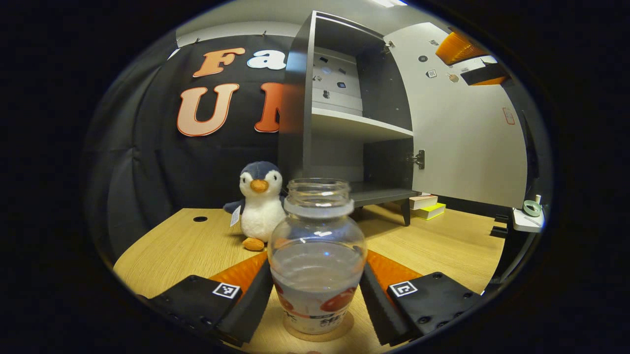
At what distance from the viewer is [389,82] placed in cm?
45.8

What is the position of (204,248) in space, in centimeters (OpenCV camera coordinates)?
(-27.7, 20.3, 29.3)

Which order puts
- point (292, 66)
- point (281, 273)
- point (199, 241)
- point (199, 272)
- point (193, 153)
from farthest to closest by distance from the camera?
point (193, 153)
point (292, 66)
point (199, 241)
point (199, 272)
point (281, 273)

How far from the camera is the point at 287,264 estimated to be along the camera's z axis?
8.6 centimetres

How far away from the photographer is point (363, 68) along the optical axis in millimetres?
583

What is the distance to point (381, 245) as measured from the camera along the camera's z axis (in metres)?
0.34

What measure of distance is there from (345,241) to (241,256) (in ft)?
1.04

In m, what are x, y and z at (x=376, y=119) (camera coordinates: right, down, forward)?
(0.255, -0.273, 0.560)

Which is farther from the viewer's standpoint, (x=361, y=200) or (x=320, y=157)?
(x=320, y=157)

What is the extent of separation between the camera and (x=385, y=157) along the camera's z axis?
524 mm

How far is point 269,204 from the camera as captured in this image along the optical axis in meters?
0.36

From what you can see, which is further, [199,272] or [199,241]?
[199,241]

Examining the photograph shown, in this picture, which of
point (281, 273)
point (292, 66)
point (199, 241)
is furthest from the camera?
point (292, 66)

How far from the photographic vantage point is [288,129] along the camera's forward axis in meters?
0.39

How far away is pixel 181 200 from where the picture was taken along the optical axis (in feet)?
1.86

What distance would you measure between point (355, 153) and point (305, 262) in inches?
23.34

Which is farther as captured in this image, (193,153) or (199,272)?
(193,153)

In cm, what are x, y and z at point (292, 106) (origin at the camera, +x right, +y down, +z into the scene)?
(-5.4, -20.8, 36.3)

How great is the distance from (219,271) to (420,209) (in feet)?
2.14

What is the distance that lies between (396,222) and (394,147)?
0.29 metres

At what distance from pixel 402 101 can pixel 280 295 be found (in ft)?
2.05

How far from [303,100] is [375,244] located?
1.352ft

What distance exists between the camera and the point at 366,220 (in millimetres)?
520
